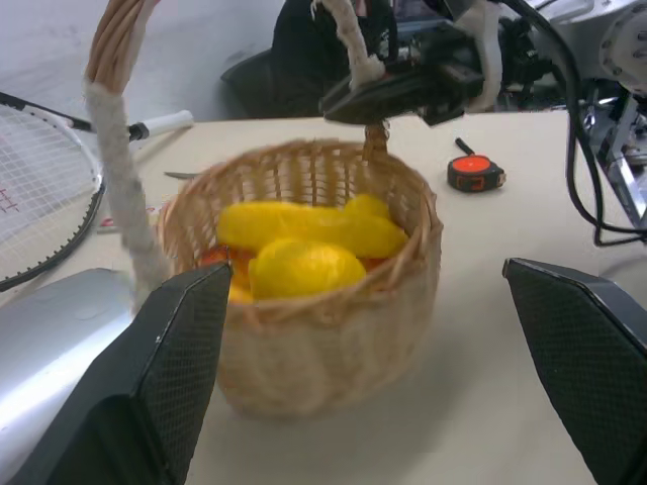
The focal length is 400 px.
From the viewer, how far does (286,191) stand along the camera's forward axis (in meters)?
0.374

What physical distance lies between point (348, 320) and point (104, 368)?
0.147 metres

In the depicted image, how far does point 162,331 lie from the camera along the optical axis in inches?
2.56

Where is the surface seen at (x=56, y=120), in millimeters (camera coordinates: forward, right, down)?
(587, -399, -184)

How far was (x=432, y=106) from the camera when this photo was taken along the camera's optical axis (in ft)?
0.847

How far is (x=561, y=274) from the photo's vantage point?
8.2 centimetres

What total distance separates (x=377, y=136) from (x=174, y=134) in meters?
0.685

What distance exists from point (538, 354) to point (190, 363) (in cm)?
7.4

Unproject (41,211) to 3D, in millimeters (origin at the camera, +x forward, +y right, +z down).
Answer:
(544, -389, -44)

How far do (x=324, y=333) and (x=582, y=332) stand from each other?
137 millimetres

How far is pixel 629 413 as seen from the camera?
2.46 inches

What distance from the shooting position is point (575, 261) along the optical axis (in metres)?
0.371

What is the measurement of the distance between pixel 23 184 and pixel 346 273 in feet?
1.669

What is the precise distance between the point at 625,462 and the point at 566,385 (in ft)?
0.052

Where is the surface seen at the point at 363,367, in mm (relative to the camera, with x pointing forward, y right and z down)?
(229, 23, 71)

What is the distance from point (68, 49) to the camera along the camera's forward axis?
2.096ft

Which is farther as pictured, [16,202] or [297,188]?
[16,202]

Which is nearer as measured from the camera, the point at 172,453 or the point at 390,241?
the point at 172,453

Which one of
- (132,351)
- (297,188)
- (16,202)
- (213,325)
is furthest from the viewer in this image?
(16,202)

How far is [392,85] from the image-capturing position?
9.93 inches

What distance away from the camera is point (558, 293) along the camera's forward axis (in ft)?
0.264

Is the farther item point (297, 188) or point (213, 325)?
point (297, 188)

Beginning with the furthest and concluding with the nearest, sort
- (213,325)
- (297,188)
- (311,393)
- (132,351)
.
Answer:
(297,188)
(311,393)
(213,325)
(132,351)
